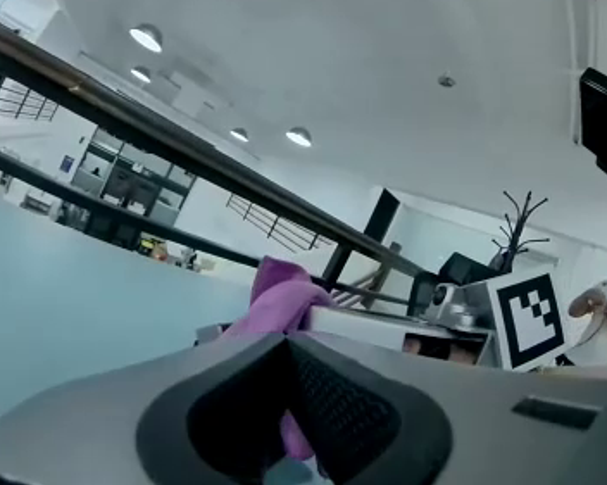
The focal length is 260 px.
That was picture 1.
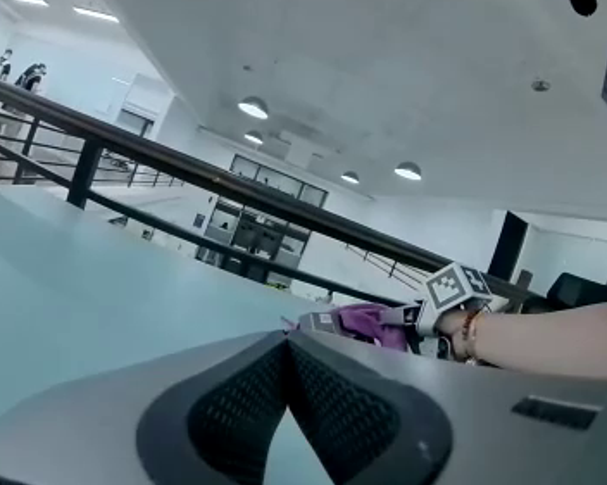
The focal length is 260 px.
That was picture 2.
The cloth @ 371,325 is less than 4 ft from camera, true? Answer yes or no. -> yes
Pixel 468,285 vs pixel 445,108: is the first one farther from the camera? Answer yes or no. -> no
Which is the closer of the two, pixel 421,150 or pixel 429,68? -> pixel 429,68
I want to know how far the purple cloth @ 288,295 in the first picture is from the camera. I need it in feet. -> around 0.6 ft
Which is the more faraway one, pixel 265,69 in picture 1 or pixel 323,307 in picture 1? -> pixel 265,69 in picture 1
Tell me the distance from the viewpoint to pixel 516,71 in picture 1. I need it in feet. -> around 7.5 ft
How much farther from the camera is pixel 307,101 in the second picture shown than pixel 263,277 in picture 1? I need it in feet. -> 15.9 ft
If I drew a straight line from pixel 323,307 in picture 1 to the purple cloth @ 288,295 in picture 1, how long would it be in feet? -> around 0.1 ft
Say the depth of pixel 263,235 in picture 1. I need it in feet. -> around 22.6 ft
